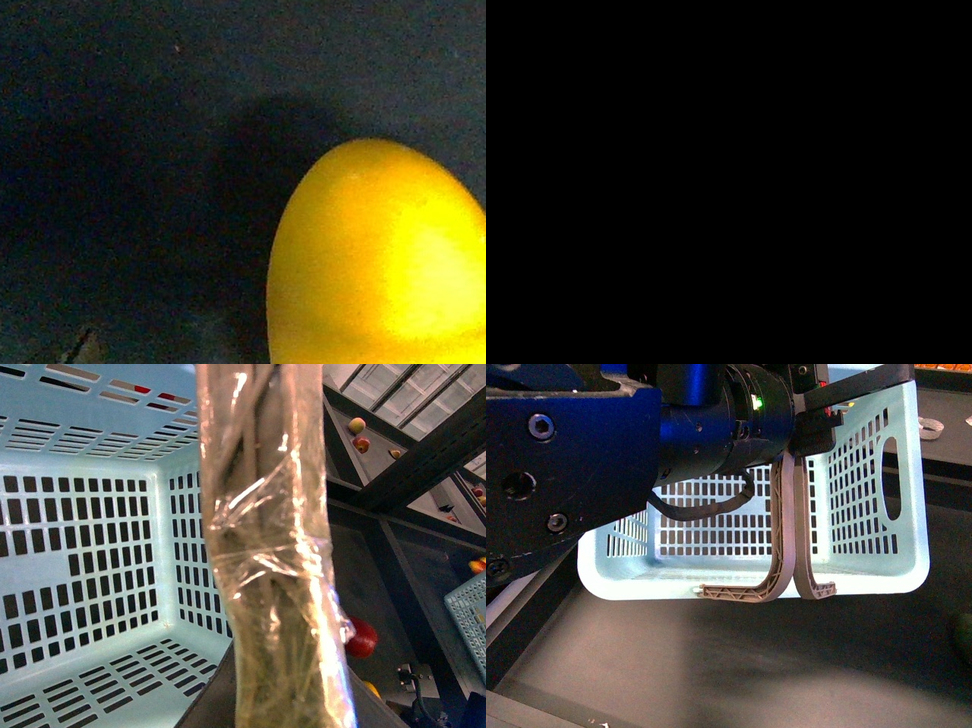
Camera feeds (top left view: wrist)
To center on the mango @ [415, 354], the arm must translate right.
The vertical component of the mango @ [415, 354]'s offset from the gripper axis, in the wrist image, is 0.001 metres down.
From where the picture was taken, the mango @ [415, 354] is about 0.097 metres away.
